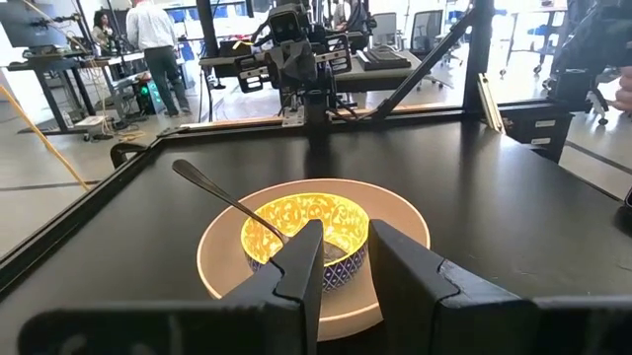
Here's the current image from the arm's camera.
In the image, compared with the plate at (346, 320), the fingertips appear higher.
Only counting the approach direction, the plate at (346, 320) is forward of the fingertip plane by 3.0 inches.
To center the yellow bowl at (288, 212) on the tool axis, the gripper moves 1.7 inches to the left and 3.7 inches down.
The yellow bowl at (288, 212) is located 9.3 inches from the end effector's fingertips.
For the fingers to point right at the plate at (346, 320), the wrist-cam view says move down.
